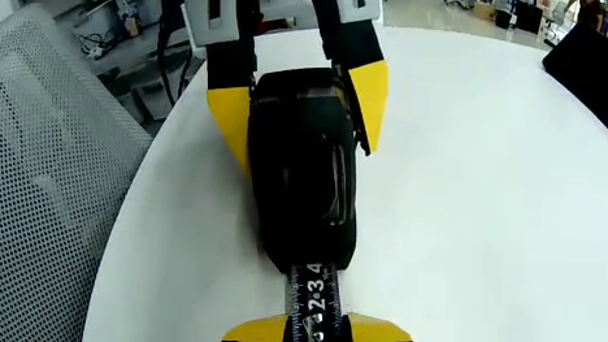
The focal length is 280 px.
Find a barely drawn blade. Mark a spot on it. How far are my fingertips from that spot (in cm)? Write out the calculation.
Where the fingertips would meet: at (316, 313), depth ≈ 12.5 cm
Barely drawn blade: at (315, 297), depth ≈ 12.1 cm
Ahead = object depth - fingertip depth = 12.1 - 12.5 = -0.4 cm
Right of the fingertips ≈ -0.1 cm
Down from the fingertips ≈ -1.1 cm
Distance = √(ahead² + right² + down²) = √((-0.4)² + (-0.1)² + (-1.1)²) = 1.2 cm
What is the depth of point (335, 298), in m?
0.120
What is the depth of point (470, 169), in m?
0.184
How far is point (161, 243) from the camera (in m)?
0.163
